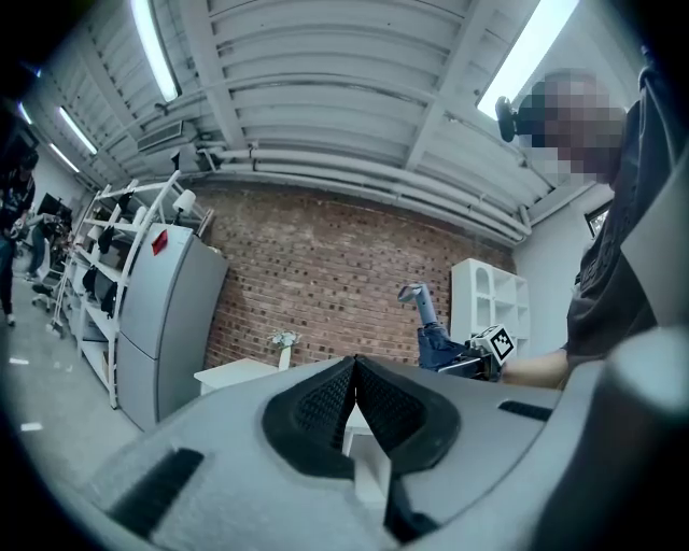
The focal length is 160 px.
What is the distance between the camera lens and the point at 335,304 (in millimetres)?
1338

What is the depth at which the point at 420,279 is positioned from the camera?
4.833 feet

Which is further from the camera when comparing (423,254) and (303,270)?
(423,254)

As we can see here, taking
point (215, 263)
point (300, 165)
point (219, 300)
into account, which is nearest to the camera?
point (215, 263)

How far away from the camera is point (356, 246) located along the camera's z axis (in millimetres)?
1499

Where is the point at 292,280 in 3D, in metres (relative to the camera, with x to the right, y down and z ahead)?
(-0.478, 0.042, 1.354)

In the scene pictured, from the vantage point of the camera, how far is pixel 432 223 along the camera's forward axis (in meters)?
1.686

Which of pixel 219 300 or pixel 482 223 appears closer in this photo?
pixel 219 300

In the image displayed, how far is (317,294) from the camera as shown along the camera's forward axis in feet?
4.411

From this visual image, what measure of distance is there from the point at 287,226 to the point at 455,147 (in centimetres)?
182.6

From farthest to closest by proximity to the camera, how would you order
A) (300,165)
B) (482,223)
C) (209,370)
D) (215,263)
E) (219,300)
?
(482,223), (300,165), (219,300), (215,263), (209,370)

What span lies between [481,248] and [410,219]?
1018 millimetres

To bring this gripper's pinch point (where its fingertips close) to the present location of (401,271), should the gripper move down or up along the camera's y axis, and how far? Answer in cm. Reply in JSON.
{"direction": "up", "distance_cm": 8.9}

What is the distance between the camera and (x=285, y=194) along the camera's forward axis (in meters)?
1.601

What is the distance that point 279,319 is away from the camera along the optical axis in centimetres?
125.5

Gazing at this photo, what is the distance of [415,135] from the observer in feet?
3.742

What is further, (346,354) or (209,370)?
(346,354)

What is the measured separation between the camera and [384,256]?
1.500 metres

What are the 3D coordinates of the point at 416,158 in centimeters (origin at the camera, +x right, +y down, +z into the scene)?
(62.2, -107.0, 123.6)

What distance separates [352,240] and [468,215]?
1330mm

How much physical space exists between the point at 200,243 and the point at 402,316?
5.455 ft

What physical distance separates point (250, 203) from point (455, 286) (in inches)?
88.78

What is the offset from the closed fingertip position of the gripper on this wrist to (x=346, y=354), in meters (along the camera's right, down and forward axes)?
(-0.023, 0.584, 1.121)

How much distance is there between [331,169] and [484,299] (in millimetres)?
1831

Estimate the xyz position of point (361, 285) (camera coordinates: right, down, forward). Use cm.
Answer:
(11.5, 8.9, 140.3)

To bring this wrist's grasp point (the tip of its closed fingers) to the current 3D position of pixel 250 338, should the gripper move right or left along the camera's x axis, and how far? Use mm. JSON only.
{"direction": "left", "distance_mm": 817}

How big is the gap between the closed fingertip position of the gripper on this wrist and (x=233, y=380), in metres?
1.011
